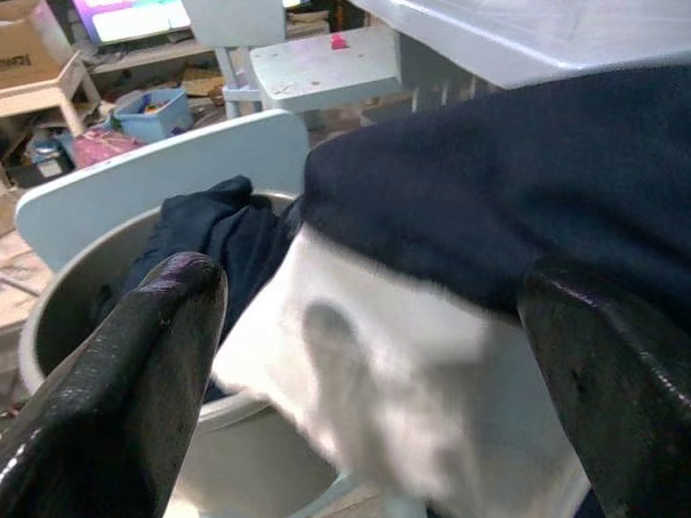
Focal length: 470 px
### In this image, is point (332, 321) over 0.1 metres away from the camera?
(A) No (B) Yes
B

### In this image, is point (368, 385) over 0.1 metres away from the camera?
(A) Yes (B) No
A

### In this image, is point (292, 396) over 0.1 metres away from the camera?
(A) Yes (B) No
A

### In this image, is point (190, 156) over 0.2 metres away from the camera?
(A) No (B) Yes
B

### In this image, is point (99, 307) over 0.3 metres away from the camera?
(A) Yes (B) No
A

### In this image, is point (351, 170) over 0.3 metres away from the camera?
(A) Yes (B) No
B

